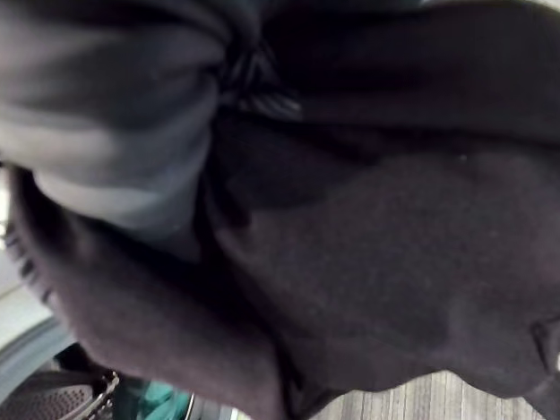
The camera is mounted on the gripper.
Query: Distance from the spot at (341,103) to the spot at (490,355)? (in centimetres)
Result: 8.6 centimetres
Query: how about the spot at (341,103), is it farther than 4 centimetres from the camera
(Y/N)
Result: Y
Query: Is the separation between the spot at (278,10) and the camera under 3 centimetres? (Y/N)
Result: N
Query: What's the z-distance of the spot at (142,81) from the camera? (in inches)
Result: 2.4 inches
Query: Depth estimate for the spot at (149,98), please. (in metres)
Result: 0.063 metres
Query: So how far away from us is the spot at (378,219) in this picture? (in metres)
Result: 0.083 metres
